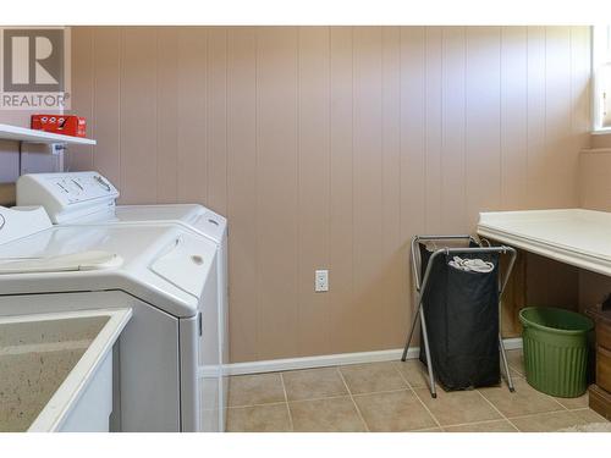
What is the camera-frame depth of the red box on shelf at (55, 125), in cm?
178.9
